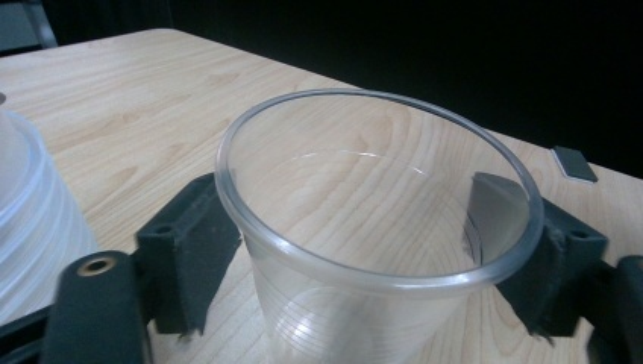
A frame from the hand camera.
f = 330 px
1. does pixel (79, 211) sit closer to the lens than pixel (93, 93) does
(Y/N)
Y
2. How far off is the cup seen at (379, 228) from whoever took this picture (metres)?
0.188 m
3. how far away is pixel (561, 116) from the camera in this shot
Give it in metres.
0.481 m
4. For this image, is the camera closer to pixel (193, 278) or not, when compared with pixel (61, 25)? (Y/N)
Y
5. How far is pixel (578, 111) from where the picture was taken (metres)?
0.463 m
